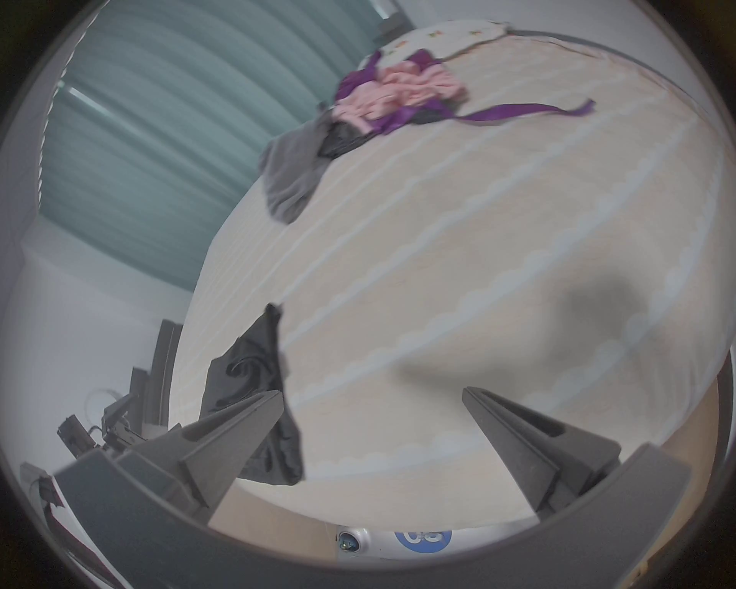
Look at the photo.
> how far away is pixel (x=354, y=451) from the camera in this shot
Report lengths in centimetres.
13.9
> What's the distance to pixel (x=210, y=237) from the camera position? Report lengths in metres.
1.548
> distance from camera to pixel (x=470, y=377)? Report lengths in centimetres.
11.5
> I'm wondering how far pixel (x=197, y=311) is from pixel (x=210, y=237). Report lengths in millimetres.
1280
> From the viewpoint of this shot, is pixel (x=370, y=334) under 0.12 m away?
no
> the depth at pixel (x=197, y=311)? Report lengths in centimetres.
71.3
